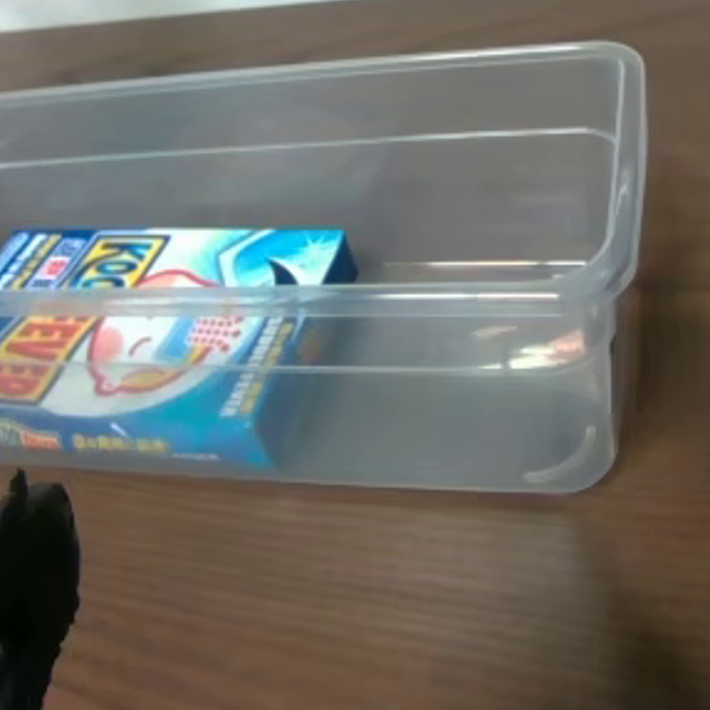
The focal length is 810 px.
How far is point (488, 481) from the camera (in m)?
0.263
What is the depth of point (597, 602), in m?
0.230
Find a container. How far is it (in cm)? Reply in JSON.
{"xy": [463, 154], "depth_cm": 31.7}
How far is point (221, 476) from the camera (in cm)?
28.6
